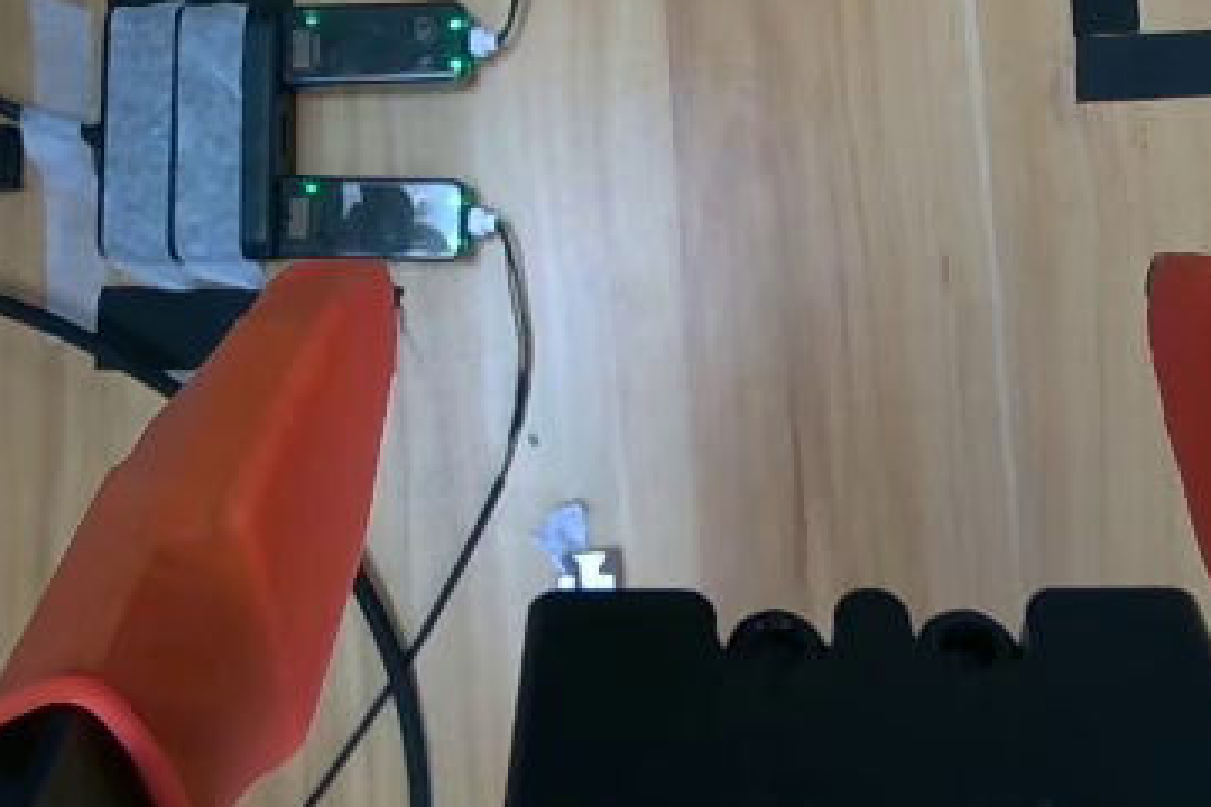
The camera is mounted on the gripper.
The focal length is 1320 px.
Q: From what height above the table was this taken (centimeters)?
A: approximately 38.3 cm
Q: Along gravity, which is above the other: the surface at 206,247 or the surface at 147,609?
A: the surface at 147,609
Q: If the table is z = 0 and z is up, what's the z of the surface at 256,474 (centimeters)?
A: approximately 27.8 cm
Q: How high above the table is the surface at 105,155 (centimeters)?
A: approximately 1.9 cm
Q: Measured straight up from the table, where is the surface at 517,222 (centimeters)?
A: approximately 0.0 cm
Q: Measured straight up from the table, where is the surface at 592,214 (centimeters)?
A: approximately 0.0 cm
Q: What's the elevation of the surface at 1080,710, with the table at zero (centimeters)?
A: approximately 30.6 cm
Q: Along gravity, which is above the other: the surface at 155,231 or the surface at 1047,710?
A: the surface at 1047,710
